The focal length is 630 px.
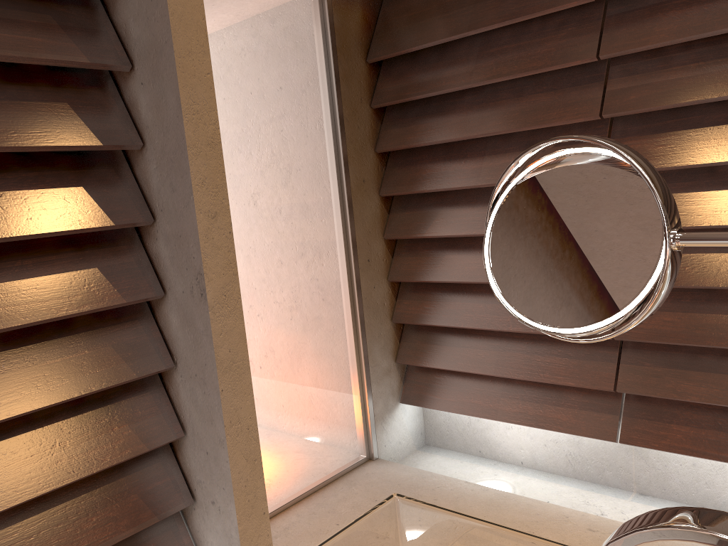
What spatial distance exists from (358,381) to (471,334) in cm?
52

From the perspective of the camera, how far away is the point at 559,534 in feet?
6.73

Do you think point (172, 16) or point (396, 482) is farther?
point (396, 482)

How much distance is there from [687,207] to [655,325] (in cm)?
40

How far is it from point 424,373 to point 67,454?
1.69 meters

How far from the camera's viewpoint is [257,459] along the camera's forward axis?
1631 millimetres

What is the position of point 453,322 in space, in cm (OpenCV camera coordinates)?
(37, 21, 262)

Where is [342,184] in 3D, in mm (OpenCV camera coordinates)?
(-90, -368, 2619)

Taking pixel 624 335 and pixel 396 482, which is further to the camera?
pixel 396 482

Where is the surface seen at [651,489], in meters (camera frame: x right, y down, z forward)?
(1.08, 0.81, 2.36)

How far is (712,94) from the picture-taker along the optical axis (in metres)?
1.87

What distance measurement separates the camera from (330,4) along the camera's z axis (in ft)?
8.32

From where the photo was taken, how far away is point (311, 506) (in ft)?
7.91

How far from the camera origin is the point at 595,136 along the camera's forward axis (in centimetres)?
54

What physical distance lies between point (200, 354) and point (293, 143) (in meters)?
1.12

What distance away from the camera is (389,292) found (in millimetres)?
2828

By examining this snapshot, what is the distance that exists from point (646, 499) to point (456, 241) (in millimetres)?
1218

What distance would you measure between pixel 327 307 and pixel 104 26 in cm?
136

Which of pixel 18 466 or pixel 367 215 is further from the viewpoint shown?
pixel 367 215

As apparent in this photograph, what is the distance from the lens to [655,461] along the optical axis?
2.34 meters

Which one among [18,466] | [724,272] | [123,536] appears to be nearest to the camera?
[18,466]

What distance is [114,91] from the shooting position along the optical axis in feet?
5.24

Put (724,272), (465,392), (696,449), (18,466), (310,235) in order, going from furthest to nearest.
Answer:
(465,392) > (310,235) > (696,449) > (724,272) > (18,466)
